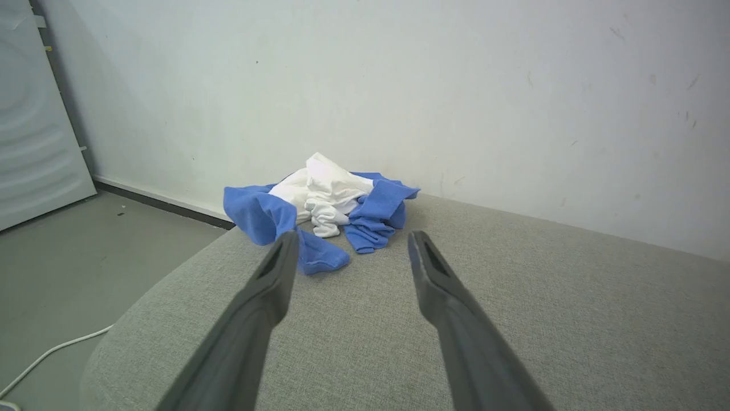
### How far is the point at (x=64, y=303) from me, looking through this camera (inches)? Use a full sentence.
The camera sees the point at (x=64, y=303) at a depth of 27.5 inches.

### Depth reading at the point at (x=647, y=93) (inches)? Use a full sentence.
The camera is separated from the point at (x=647, y=93) by 18.7 inches.

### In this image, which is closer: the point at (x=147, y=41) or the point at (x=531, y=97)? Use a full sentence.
Between the point at (x=147, y=41) and the point at (x=531, y=97), the one that comes first in depth is the point at (x=531, y=97).

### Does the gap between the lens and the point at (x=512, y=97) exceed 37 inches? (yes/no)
no

